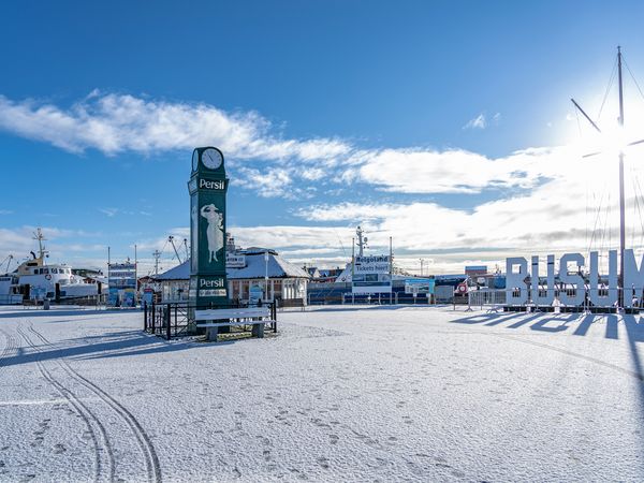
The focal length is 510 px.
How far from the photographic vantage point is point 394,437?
5.62 meters

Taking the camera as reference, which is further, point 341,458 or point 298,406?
point 298,406

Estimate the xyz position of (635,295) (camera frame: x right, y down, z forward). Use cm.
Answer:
(1694, 293, 2731)

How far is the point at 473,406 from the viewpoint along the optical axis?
694 centimetres

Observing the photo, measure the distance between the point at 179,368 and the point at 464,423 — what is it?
609cm

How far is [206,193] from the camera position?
17.5 meters

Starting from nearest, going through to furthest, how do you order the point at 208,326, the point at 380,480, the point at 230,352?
the point at 380,480 < the point at 230,352 < the point at 208,326

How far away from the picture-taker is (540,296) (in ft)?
99.0

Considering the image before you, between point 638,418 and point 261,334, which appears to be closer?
point 638,418

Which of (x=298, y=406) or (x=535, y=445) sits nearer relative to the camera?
(x=535, y=445)

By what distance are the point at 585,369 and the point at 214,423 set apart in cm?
731

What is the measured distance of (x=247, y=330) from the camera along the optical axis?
18.4 meters

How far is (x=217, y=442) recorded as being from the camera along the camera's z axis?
5.46 meters

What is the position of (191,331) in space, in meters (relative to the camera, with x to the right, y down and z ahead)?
(-4.31, 2.96, 16.72)

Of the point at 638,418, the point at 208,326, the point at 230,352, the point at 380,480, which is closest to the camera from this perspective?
the point at 380,480

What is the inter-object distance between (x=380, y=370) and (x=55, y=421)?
561 cm

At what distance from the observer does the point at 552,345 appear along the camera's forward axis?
13617mm

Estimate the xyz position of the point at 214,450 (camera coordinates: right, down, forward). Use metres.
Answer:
(-1.11, 2.16, 5.23)

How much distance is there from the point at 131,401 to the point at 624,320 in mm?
22304

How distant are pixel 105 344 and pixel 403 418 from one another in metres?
10.8

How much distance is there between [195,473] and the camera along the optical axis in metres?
4.64

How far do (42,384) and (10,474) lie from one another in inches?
173

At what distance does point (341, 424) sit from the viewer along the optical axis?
6.12 metres
